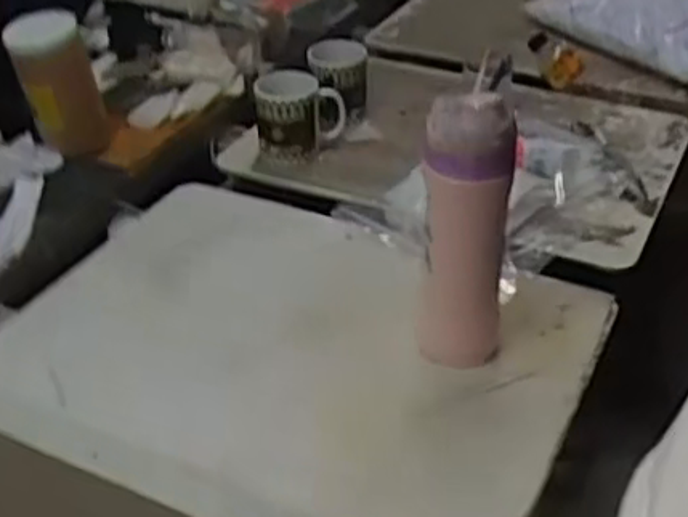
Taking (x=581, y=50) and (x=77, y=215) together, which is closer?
(x=77, y=215)

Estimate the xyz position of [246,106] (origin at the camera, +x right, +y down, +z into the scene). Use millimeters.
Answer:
(-143, -221, 1350)

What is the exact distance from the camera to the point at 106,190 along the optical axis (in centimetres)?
113.8

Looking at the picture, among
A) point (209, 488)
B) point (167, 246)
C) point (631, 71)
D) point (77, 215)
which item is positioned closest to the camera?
point (209, 488)

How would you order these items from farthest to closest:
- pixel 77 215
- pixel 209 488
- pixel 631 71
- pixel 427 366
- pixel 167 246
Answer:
pixel 631 71
pixel 77 215
pixel 167 246
pixel 427 366
pixel 209 488

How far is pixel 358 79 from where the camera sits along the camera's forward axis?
127.4 centimetres

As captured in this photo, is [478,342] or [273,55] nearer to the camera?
[478,342]

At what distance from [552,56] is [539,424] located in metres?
0.722

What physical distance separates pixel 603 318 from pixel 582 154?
0.291 meters

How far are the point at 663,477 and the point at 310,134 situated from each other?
883mm

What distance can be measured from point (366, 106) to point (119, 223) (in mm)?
372

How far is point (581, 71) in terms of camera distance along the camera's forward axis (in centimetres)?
139.2

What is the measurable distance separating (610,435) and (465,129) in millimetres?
1112

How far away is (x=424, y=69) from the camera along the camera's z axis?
4.885ft

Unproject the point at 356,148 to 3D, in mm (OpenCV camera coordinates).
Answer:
(17, -146, 1228)

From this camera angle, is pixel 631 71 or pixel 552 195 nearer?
pixel 552 195

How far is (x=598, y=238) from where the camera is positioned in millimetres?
1077

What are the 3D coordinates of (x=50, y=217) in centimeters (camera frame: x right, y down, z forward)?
(-35.1, -4.9, 110.3)

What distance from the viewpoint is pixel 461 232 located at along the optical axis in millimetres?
814

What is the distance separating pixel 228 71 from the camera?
1.398 metres

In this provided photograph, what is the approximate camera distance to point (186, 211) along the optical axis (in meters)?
1.051

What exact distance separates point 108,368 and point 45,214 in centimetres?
27.0

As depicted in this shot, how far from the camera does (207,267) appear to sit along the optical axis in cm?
98.3
